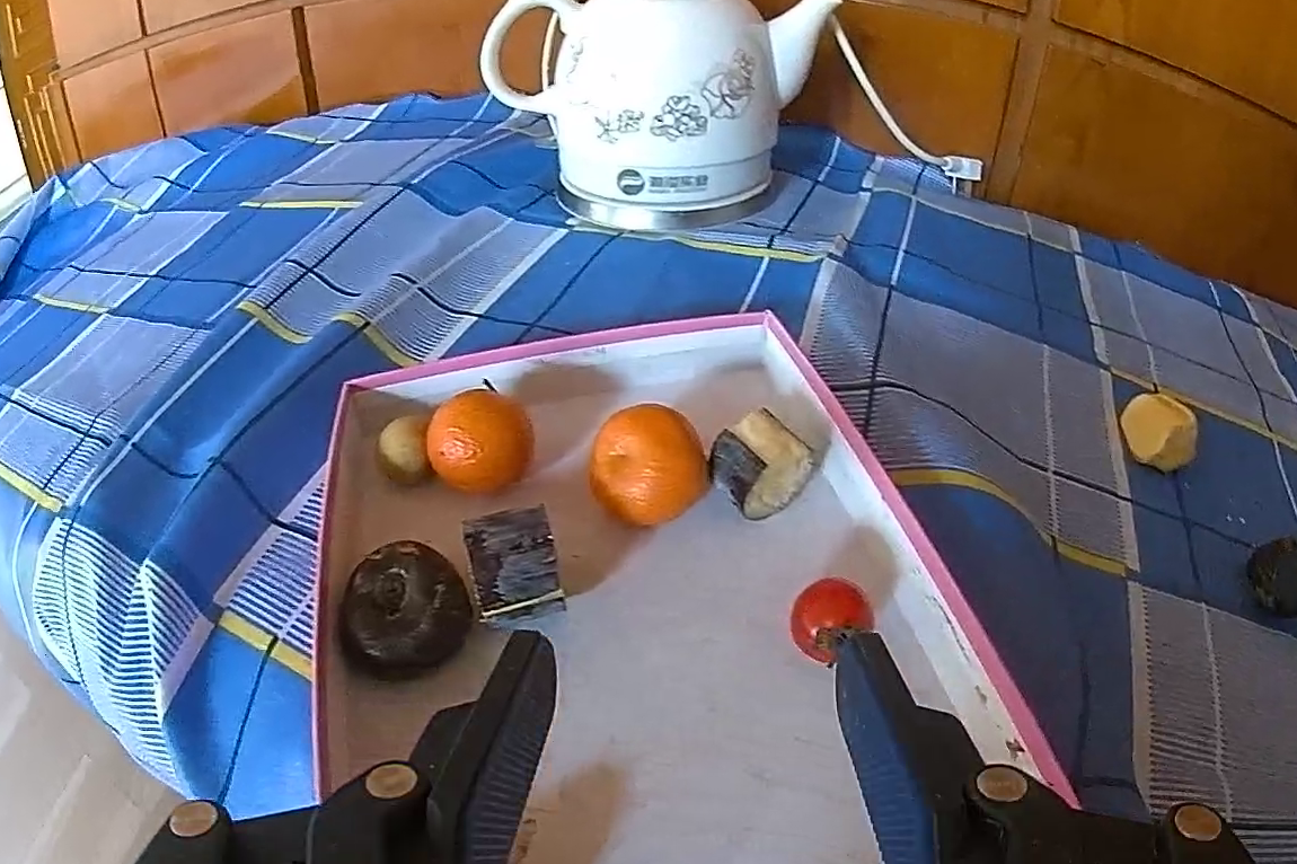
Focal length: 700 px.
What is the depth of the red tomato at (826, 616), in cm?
21.2
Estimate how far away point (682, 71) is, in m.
0.358
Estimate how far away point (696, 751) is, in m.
0.190
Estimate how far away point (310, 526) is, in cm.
24.5
